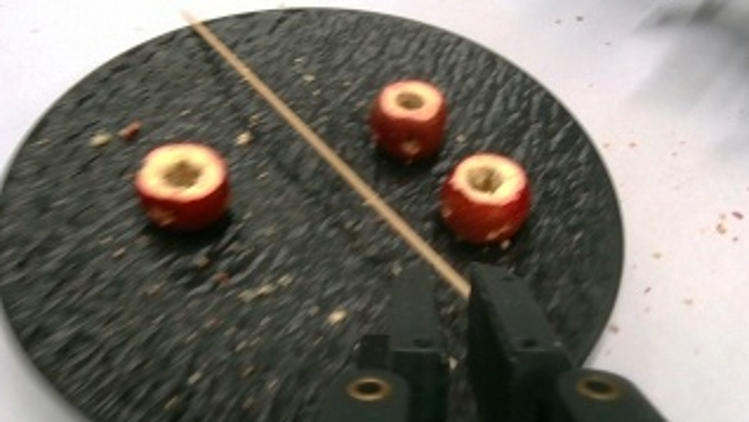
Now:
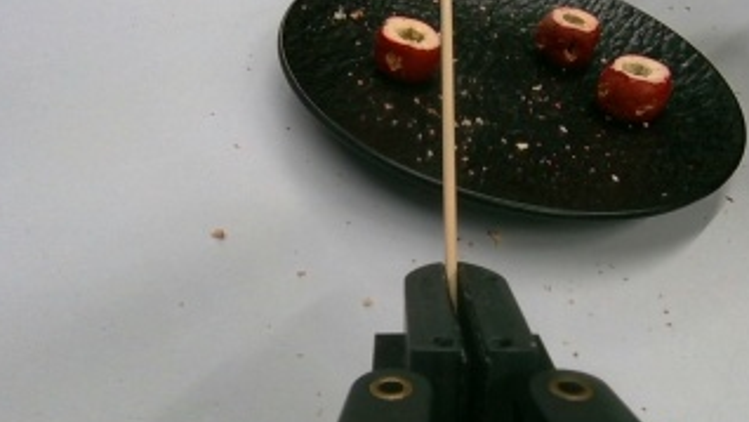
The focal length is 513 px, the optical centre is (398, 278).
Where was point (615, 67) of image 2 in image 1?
[457, 178]
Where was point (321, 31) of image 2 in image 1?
[70, 174]
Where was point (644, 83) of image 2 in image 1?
[489, 207]
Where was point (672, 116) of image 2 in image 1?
[538, 226]
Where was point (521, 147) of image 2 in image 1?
[336, 318]
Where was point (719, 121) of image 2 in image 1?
[593, 230]
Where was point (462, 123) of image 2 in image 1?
[259, 291]
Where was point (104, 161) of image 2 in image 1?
out of view
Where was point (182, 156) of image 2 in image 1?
out of view
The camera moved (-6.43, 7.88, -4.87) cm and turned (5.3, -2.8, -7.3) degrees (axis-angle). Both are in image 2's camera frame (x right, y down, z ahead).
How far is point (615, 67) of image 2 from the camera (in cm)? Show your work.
Same point in image 1: (457, 178)
Lens distortion: small
With the camera's turn undone = (457, 178) rotated by (-5.3, 2.8, 7.3) degrees = (491, 236)
Disparity in y = 236 − 67 = 169 px
Pixels from centre = 236 − 278 = -42 px
Depth = (focal length × move down − pixels from centre × move ahead) ÷ disparity = (513 × 7.88 − (-42) × (-4.87)) ÷ 169 = (4042.44 − 204.54) ÷ 169 = 3837.9 ÷ 169 = 22.7 cm
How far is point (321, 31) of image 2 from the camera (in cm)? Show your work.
Same point in image 1: (70, 174)
Lens distortion: small
With the camera's turn undone = (70, 174) rotated by (-5.3, 2.8, 7.3) degrees = (122, 188)
Disparity in x = 122 − 321 = -199 px
Pixels from centre = 122 − 398 = -276 px
Depth = (focal length × move right − pixels from centre × move ahead) ÷ disparity = (513 × (-6.43) − (-276) × (-4.87)) ÷ (-199) = (-3298.59 − 1344.12) ÷ (-199) = -4642.71 ÷ (-199) = 23.3 cm
